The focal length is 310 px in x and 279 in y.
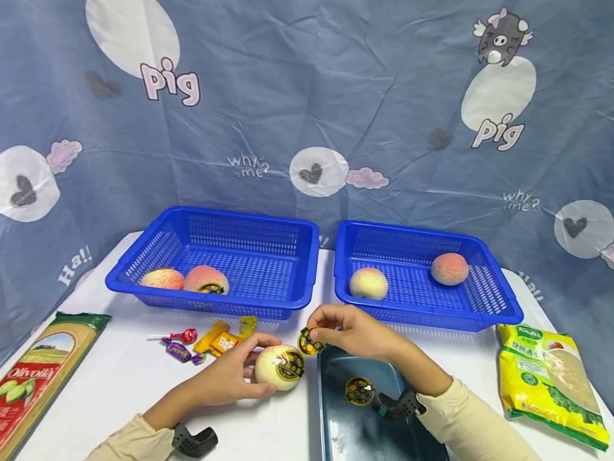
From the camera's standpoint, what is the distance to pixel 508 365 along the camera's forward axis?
53.0 cm

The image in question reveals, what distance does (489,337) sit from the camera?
603 millimetres

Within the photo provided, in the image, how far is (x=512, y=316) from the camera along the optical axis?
528mm

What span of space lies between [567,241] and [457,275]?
244 mm

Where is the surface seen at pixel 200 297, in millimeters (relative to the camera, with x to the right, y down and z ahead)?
(-176, 123, 516)

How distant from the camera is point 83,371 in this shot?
0.496 metres

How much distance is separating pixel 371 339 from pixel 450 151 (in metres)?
0.444

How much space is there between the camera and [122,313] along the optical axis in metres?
0.590

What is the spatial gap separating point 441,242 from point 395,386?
14.82 inches

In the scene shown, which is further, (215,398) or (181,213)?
(181,213)

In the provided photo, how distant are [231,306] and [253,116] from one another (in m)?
0.393

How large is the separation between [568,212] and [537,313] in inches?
10.25

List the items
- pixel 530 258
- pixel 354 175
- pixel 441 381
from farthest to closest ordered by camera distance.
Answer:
pixel 530 258, pixel 354 175, pixel 441 381

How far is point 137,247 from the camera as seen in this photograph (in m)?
0.593

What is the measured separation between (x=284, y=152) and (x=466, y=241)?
1.581 feet

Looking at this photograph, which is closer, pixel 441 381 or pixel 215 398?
pixel 441 381

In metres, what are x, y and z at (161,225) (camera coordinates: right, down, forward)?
(-0.303, -0.011, 0.657)

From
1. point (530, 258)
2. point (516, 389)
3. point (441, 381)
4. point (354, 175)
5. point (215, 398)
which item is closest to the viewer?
point (441, 381)

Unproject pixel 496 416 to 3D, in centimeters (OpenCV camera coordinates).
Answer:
(23.0, 25.1, 36.0)

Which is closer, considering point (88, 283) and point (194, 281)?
point (194, 281)

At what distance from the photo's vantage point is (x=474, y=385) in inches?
21.17

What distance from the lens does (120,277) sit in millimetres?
539

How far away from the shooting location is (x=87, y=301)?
23.90 inches
